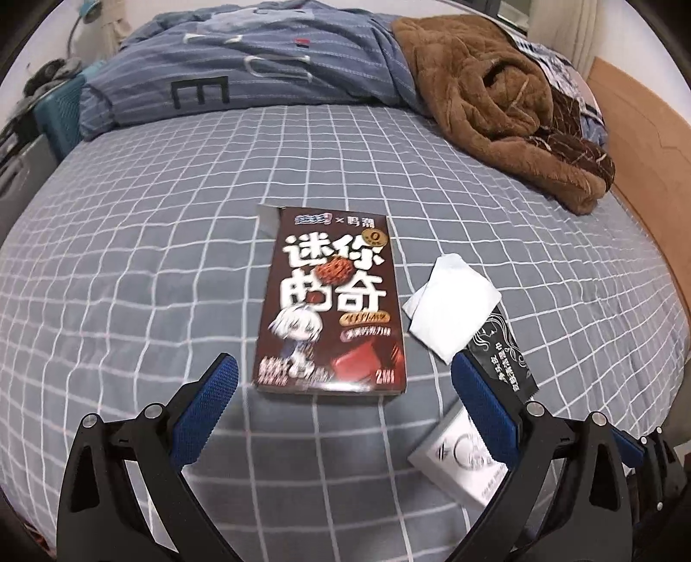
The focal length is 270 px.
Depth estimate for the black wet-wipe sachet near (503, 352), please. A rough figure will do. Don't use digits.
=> two hundred seven millimetres
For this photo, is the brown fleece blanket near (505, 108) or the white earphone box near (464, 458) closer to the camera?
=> the white earphone box
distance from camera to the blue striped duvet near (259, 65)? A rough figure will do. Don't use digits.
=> four hundred twenty-nine millimetres
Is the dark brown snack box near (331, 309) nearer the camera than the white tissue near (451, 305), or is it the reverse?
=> the dark brown snack box
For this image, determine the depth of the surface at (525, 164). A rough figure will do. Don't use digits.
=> four hundred eleven millimetres
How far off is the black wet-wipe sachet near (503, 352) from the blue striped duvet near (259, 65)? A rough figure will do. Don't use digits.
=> six hundred eighty-eight millimetres
